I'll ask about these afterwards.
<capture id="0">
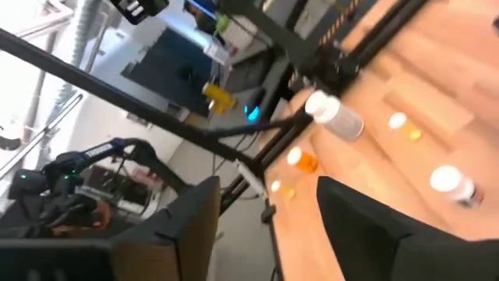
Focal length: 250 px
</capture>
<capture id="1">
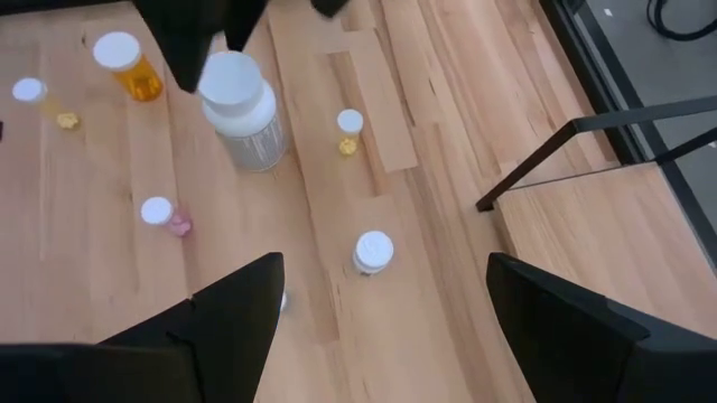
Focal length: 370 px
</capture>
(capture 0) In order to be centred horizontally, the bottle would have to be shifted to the left.
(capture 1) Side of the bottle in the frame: left.
